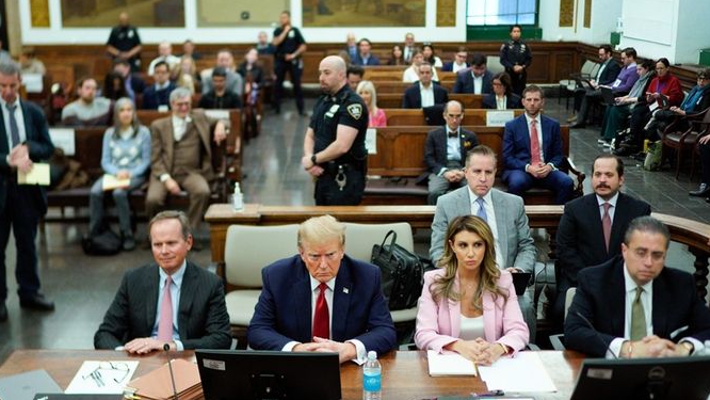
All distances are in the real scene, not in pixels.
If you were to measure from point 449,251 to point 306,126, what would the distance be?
10.6 m

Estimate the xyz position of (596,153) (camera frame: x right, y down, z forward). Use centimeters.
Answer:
(340, -66, 1227)

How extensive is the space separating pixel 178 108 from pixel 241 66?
6.71 m

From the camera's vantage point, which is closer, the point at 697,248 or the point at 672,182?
the point at 697,248

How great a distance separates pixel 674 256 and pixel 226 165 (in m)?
4.23

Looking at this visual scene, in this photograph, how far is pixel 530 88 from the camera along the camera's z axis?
25.5 feet

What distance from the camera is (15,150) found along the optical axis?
5.93 m

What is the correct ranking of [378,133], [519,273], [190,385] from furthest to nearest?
[378,133], [519,273], [190,385]

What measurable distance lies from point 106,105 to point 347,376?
689 cm

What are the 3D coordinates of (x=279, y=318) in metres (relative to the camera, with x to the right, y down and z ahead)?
(-0.33, 0.52, 3.87)

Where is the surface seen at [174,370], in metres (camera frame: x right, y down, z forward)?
(-0.70, 0.66, 3.39)

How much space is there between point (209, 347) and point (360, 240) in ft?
4.61

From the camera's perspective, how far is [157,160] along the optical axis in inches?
314

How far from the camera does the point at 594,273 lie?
3795mm

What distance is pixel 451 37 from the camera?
1812 cm

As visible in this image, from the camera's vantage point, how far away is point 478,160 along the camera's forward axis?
515 centimetres

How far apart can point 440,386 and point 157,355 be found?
1.20 metres

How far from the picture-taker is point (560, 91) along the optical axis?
17.5 metres

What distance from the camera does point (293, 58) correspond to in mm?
16225

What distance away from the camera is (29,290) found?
20.7 ft

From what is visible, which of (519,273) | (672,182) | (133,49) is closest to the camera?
(519,273)

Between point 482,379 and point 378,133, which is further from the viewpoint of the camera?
point 378,133

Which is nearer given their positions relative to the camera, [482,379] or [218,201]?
[482,379]
